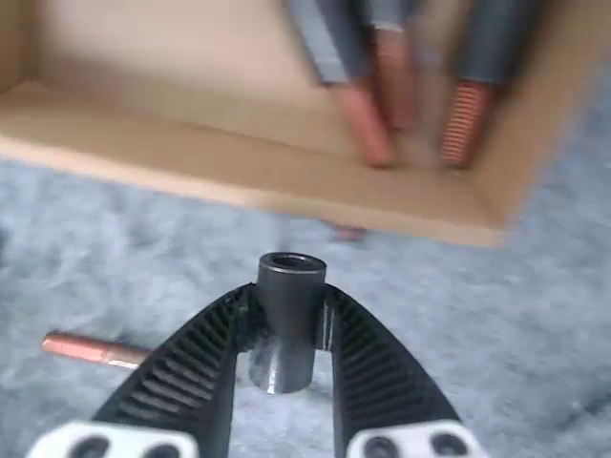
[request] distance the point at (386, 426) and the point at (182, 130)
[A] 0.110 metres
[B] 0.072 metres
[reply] A
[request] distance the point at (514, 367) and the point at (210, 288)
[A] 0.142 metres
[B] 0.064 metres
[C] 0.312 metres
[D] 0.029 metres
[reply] A
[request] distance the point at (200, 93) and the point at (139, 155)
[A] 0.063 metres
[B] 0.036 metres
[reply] B
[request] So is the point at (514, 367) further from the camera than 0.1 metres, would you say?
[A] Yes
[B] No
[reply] A
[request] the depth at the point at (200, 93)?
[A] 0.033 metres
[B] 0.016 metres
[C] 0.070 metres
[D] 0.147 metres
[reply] D
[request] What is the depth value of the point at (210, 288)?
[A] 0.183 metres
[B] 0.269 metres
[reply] A
